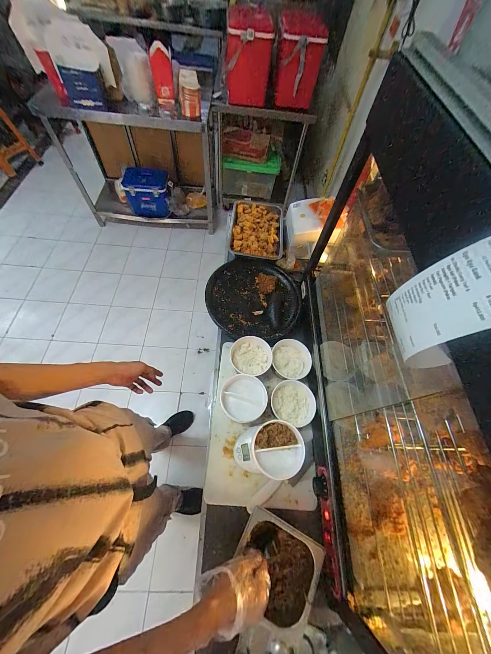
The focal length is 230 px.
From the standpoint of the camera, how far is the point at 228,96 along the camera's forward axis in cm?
147.6

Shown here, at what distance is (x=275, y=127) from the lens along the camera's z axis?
1.544m

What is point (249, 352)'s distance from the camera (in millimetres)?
740

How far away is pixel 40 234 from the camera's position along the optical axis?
2.027 meters

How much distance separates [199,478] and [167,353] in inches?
30.56

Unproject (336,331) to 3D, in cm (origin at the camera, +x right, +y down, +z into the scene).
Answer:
(28.8, 1.3, 74.3)

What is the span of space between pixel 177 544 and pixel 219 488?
0.823m

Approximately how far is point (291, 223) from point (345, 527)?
95.5 cm

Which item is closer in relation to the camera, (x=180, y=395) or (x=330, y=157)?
(x=180, y=395)

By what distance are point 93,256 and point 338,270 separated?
2.065 meters

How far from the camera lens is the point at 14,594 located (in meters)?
0.208

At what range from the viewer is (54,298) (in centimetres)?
178.6

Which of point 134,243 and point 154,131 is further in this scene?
point 134,243

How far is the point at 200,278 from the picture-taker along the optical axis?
192.9cm

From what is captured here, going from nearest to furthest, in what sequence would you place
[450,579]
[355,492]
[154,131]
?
[450,579], [355,492], [154,131]

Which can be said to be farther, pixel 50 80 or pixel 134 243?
pixel 134 243

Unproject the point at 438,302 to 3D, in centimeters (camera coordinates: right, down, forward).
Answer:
(18.3, -2.3, 22.3)

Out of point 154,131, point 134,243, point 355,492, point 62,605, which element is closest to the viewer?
point 62,605

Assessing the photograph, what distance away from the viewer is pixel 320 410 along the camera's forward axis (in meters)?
0.653

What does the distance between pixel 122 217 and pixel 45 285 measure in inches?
32.93

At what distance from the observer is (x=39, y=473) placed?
25.6 cm

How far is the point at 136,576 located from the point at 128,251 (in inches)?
82.17

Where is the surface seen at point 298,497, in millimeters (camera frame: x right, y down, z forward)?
(139, 447, 612)
